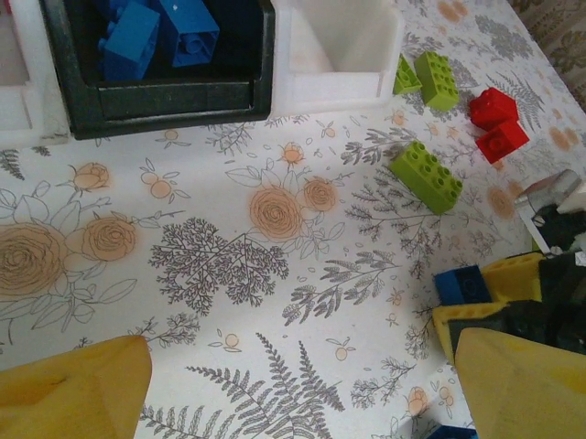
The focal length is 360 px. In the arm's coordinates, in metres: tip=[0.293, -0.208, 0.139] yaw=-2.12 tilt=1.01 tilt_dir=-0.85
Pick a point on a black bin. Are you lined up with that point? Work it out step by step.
Black bin: pixel (166, 96)
Going straight down, the gripper lands at: (206, 379)
Error right in the image ≈ -0.049 m
Error up in the image ≈ 0.147 m
Image right, in the arm's axes = (cos(yaw), sin(yaw)) = (cos(-2.12), sin(-2.12)) = (-0.522, -0.853)
Image up, in the arm's axes = (-sin(yaw), cos(yaw)) = (0.853, -0.522)
Move = error right × image right + error up × image up = -0.049 × (-0.522, -0.853) + 0.147 × (0.853, -0.522) = (0.151, -0.035) m
New position = tip + move = (0.293, -0.208) + (0.151, -0.035) = (0.444, -0.243) m
Distance to move = √(0.151² + (-0.035)²) = 0.155 m
Lined up (within 0.02 m)? 0.155 ≥ 0.02, so no
